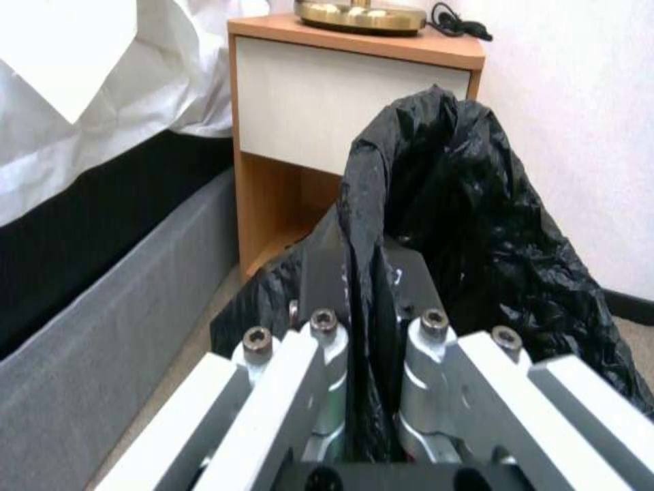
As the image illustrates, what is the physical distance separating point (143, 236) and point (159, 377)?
19.2 cm

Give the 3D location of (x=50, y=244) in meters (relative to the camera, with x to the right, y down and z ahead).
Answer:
(-0.320, 0.000, 0.384)

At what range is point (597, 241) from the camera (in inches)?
27.81

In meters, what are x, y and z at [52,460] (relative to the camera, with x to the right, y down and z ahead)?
(-0.327, 0.194, 0.397)

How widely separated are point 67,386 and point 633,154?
96.7 cm

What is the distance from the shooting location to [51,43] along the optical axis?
0.276 meters

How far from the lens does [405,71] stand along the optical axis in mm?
401

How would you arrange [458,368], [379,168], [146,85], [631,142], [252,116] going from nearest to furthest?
[458,368] < [379,168] < [146,85] < [252,116] < [631,142]

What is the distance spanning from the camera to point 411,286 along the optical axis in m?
0.107

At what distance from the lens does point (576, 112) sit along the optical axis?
636 mm

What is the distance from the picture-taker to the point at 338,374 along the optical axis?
9.2 centimetres

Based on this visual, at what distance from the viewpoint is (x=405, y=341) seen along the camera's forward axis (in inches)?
3.86

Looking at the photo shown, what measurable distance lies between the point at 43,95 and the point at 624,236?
0.955 m

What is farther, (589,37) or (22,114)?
(589,37)

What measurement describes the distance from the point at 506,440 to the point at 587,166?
784mm

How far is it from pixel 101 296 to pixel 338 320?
47.4cm

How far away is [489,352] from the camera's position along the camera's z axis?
77 millimetres

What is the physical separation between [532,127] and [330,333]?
73.4 centimetres

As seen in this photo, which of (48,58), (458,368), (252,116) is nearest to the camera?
(458,368)

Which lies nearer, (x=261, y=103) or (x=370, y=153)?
(x=370, y=153)

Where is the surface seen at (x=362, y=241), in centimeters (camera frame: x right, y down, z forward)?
(1.3, -0.1, 12.4)

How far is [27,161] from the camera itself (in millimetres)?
315

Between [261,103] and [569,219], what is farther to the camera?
[569,219]
